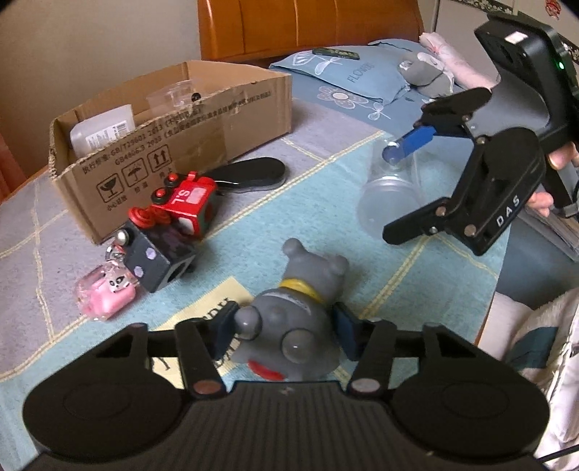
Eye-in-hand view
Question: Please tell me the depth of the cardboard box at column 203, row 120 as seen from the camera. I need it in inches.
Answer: 8.2 inches

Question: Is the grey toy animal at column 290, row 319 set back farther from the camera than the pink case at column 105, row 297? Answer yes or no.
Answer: no

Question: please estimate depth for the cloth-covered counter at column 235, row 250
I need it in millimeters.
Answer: 197 millimeters

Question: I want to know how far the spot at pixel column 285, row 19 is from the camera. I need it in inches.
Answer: 28.7 inches

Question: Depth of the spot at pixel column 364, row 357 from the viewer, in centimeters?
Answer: 7.2 centimeters

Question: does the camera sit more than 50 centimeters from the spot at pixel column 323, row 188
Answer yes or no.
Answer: no

